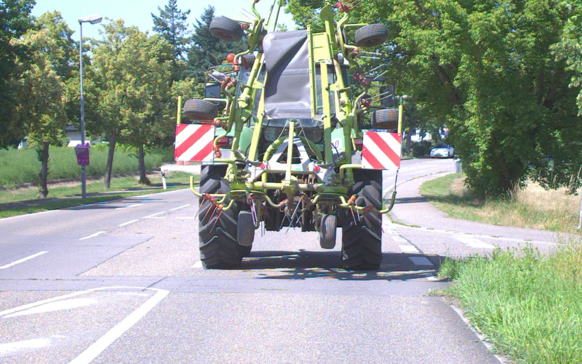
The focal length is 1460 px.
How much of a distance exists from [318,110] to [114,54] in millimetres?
60956

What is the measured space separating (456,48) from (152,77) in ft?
120

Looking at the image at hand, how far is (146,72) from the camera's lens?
252 feet

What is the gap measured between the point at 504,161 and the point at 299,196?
94.8 feet

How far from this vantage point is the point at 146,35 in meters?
76.5

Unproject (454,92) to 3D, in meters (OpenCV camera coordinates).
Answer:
(5.52, -2.99, 49.18)

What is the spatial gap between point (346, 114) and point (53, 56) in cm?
4173

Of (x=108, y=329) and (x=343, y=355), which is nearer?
(x=343, y=355)

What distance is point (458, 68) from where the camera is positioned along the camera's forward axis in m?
48.9

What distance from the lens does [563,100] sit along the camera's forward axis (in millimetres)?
47624

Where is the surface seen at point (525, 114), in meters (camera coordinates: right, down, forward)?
(7.53, -2.15, 46.90)

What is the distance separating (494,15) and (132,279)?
78.3 feet

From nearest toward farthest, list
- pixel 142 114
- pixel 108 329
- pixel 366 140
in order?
1. pixel 108 329
2. pixel 366 140
3. pixel 142 114

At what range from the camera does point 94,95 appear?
6539cm

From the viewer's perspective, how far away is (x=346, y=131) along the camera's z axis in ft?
59.6

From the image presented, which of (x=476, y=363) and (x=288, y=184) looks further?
(x=288, y=184)

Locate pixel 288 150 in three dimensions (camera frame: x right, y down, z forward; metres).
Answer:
(-0.03, -0.37, 17.17)

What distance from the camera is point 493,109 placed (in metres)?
42.2

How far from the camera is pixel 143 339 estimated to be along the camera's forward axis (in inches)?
458

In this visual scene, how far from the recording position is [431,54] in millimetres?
47482

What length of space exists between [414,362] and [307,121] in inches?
312

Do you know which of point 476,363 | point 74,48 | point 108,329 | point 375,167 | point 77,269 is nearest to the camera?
point 476,363

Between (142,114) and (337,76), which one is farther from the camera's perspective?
(142,114)
